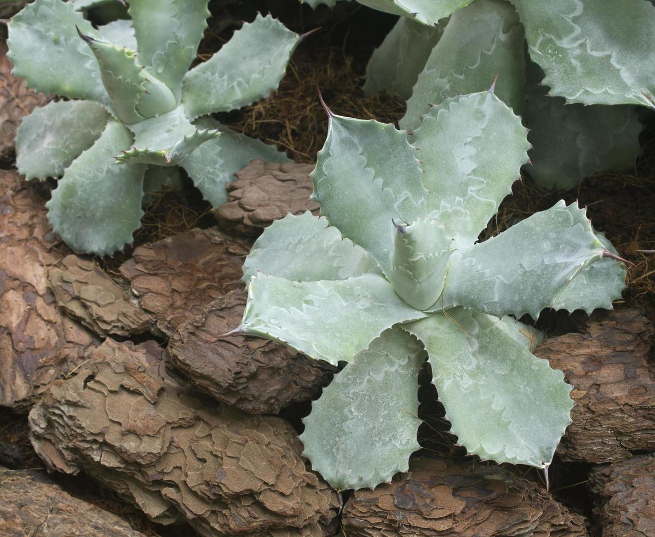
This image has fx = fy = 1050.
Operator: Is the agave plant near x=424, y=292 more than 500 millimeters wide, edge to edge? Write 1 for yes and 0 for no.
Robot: 0
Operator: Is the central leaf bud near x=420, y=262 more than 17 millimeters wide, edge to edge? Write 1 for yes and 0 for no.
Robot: 1
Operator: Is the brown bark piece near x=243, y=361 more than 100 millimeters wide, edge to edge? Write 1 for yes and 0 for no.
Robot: 0
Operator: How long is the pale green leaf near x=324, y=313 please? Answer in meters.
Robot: about 0.096 meters
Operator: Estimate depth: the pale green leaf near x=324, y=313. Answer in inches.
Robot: about 22.2 inches
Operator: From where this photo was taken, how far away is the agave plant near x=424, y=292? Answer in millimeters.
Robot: about 580 millimeters
